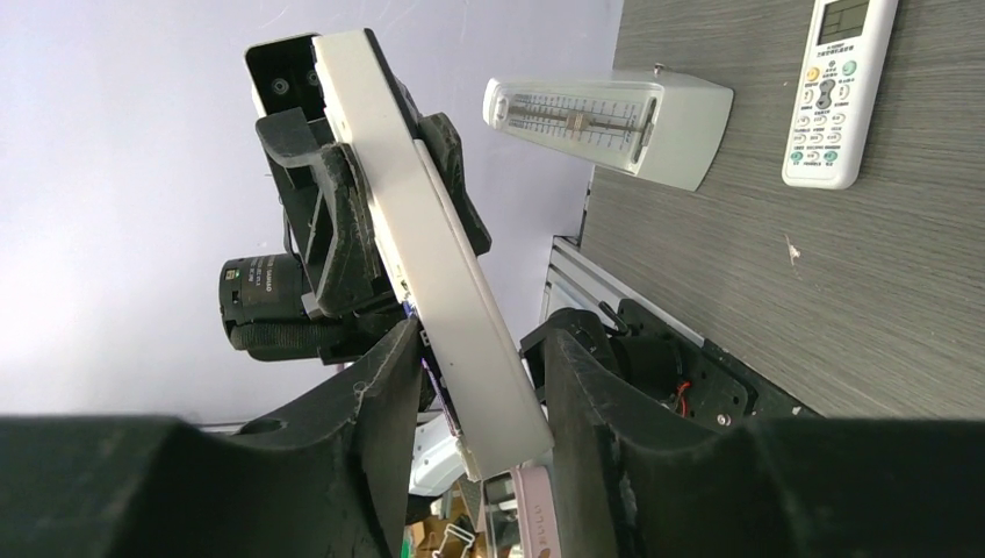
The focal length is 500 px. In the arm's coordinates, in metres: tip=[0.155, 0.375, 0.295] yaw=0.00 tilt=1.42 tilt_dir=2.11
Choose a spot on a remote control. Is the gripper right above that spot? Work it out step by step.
Remote control: pixel (849, 22)
Where the gripper would land: right of the image
Gap right in the image ≈ -0.066 m
Gap up in the image ≈ 0.196 m
Image right, in the arm's axes = (cos(yaw), sin(yaw)) = (cos(0.00), sin(0.00)) = (1.000, 0.000)
Image up, in the arm's axes = (-sin(yaw), cos(yaw)) = (0.000, 1.000)
Move = gap right × image right + gap up × image up = -0.066 × (1.000, 0.000) + 0.196 × (0.000, 1.000) = (-0.066, 0.196) m
Target = tip + move = (0.155, 0.375) + (-0.066, 0.196) = (0.089, 0.571) m
Distance to move = √((-0.066)² + 0.196²) = 0.207 m
Lined up (within 0.02 m)? 0.207 ≥ 0.02, so no
